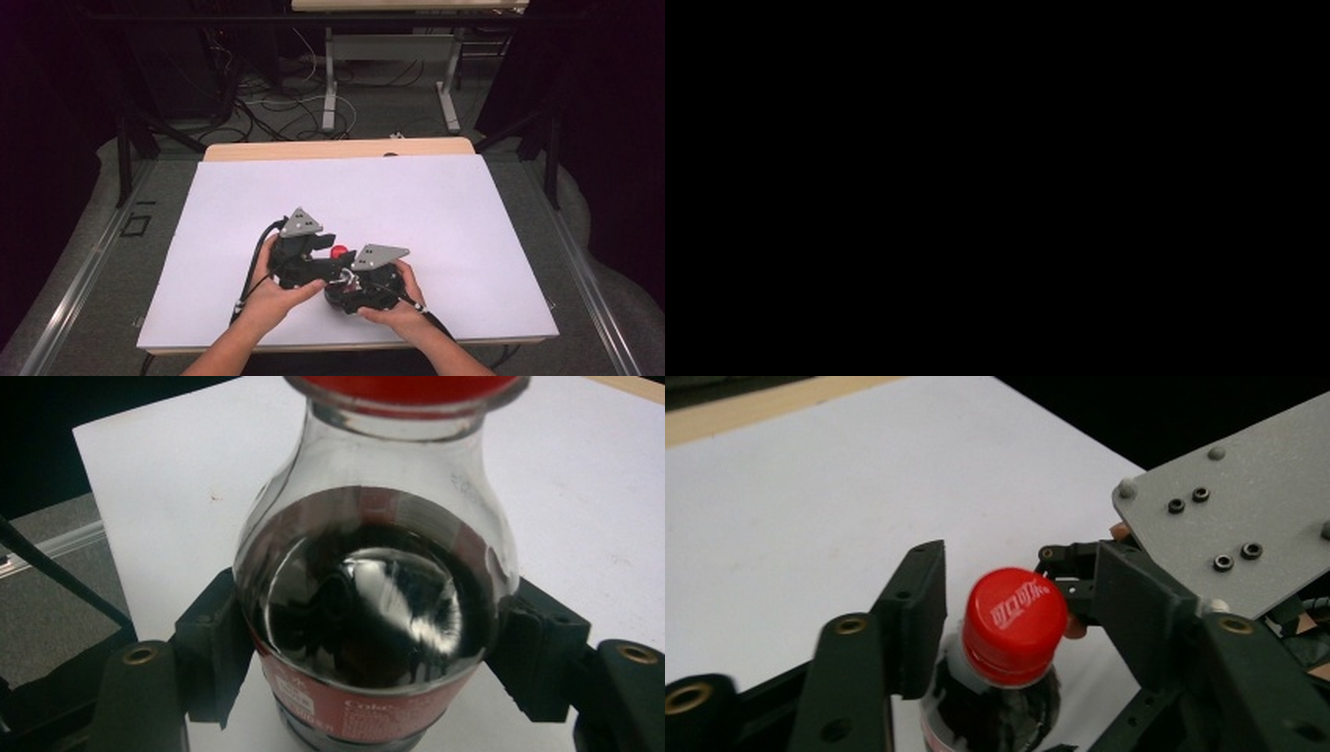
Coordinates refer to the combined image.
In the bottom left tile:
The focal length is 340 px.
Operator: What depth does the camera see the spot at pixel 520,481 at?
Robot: Estimated at 26.9 centimeters.
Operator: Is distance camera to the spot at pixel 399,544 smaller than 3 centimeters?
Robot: Nope.
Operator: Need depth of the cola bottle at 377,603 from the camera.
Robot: I'd say 6.8 centimeters.
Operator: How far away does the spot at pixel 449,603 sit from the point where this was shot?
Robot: I'd estimate 7.0 centimeters.
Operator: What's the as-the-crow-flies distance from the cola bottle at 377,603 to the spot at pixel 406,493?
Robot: The distance is about 2.2 centimeters.
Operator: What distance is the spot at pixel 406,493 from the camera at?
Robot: It's roughly 6.3 centimeters from the lens.
